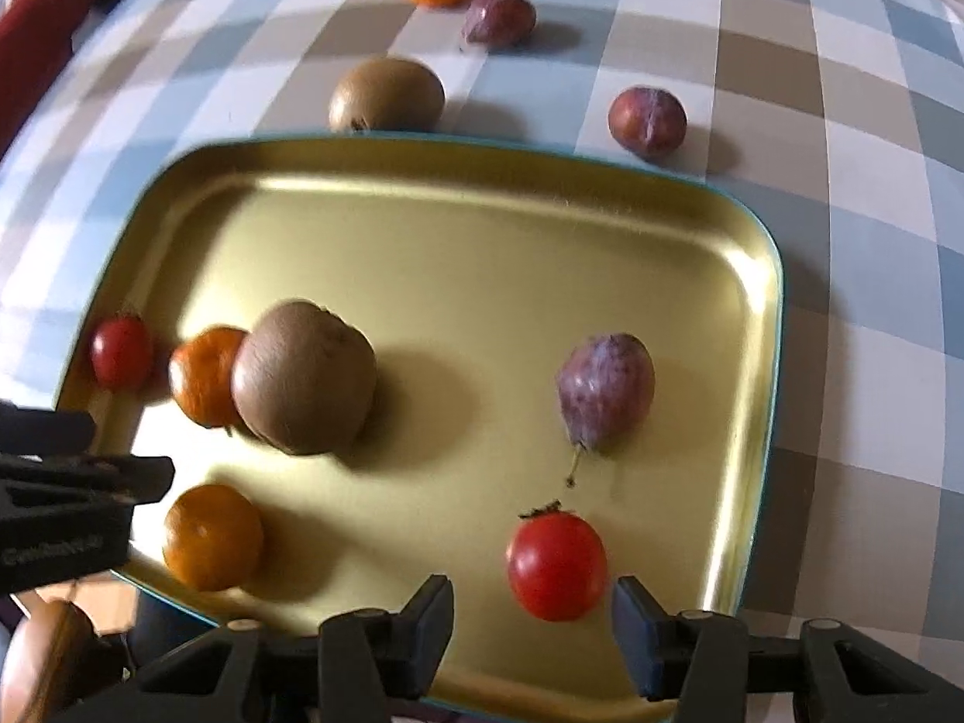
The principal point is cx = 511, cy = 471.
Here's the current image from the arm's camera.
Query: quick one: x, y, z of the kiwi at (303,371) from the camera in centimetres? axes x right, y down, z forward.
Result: (-8.0, -2.6, 18.7)
